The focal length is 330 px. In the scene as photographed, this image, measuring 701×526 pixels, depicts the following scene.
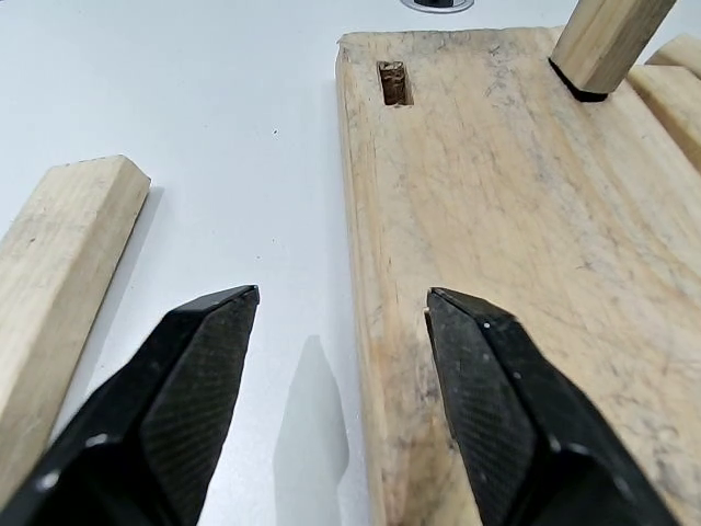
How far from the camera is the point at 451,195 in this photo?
0.418 feet

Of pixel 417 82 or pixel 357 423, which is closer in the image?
pixel 357 423

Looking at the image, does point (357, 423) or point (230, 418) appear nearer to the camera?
point (230, 418)

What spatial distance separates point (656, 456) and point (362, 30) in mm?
280

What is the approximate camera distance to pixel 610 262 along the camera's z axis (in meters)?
0.113

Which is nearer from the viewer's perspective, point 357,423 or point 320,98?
point 357,423

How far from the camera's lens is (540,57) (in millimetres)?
175

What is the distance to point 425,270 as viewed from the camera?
0.112m

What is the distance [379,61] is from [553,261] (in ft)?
0.436

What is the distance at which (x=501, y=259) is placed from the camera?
4.49 inches

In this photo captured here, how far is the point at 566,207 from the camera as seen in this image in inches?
4.93

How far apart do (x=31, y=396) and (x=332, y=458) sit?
96 millimetres

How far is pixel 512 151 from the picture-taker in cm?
13.9

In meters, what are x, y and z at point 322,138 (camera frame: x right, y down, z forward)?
(-0.015, -0.078, 0.184)

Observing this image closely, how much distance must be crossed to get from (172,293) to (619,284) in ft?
0.541

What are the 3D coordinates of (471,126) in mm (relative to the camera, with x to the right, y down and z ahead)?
(54, -68, 147)

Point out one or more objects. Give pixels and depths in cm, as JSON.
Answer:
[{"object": "seat board", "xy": [515, 251], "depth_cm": 11.5}]

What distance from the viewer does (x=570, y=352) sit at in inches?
3.87
